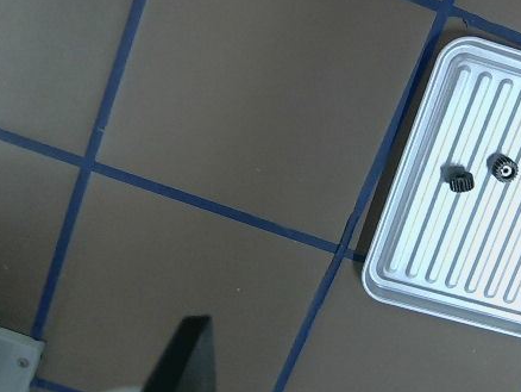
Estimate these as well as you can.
**How far apart are the jaw tips and the small black toothed bearing gear at x=504, y=168? (in mm)**
363 millimeters

